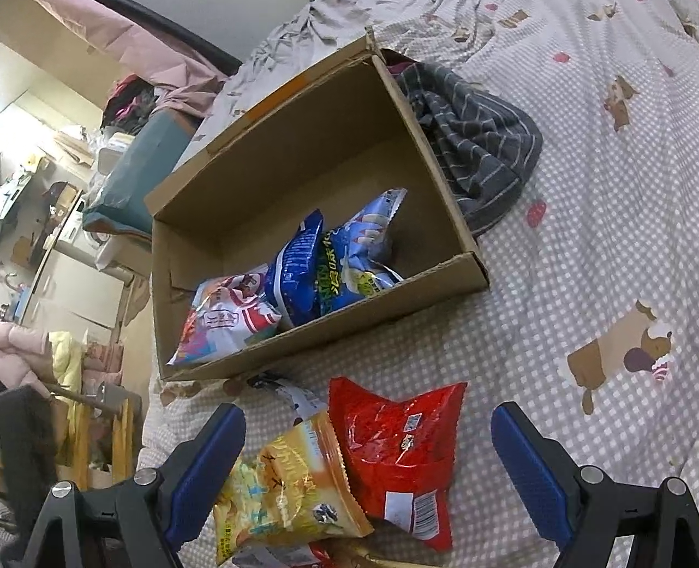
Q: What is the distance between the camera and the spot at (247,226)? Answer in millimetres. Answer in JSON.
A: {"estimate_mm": 393}
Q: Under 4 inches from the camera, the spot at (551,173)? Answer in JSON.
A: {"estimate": false}
